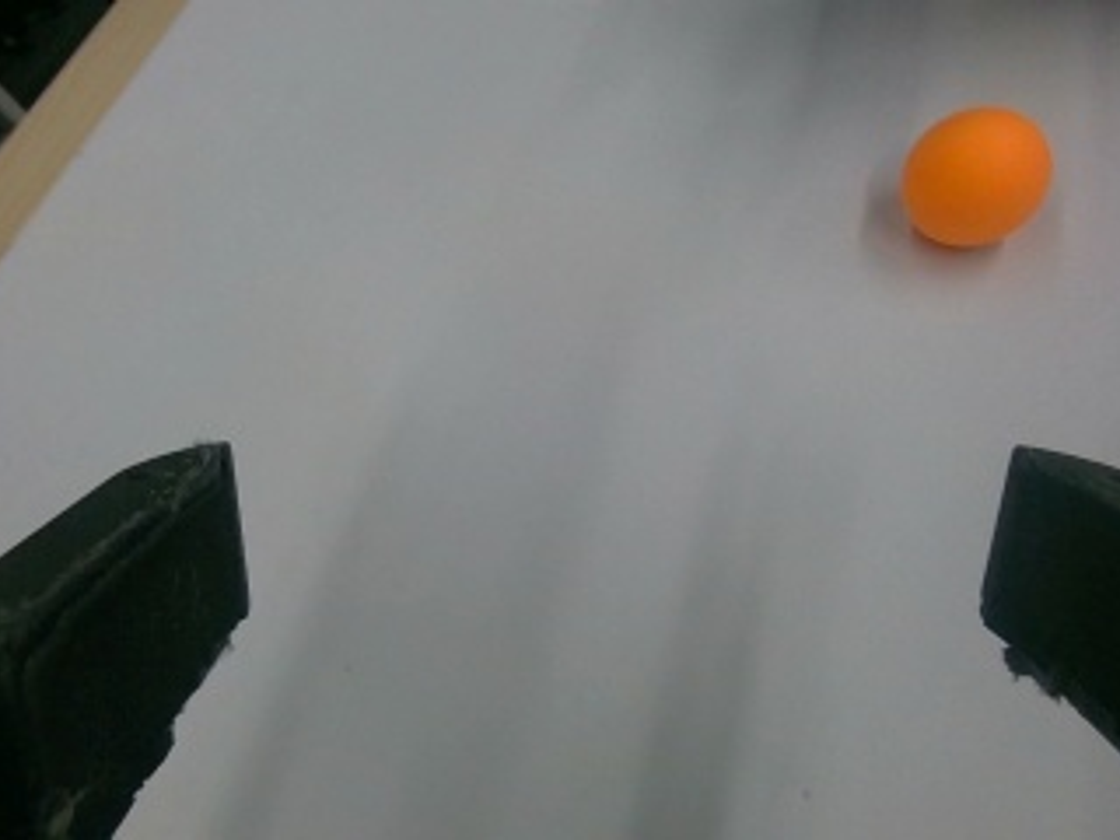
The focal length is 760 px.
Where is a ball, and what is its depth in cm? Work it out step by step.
Pixel: (978, 173)
Opposite edges: (976, 110), (976, 250)
Span in the image = 250 − 110 = 140 px
Actual span ≈ 4.0 cm
Depth = focal length × actual span ÷ span in the image = 760 × 4.0 ÷ 140 = 21.7 cm
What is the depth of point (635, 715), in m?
0.194
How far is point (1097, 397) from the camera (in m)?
0.207
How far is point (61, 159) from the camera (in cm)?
40.6
